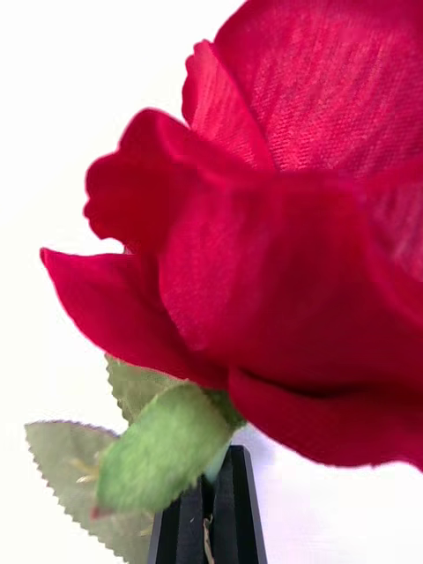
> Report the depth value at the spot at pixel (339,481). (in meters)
0.114 m
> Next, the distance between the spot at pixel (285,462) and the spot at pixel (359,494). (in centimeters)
2.7 cm
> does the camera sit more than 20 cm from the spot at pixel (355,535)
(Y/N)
N
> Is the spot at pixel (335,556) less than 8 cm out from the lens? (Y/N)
N
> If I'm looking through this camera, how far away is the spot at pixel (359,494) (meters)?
0.114 m
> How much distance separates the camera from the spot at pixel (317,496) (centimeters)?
11.4 cm
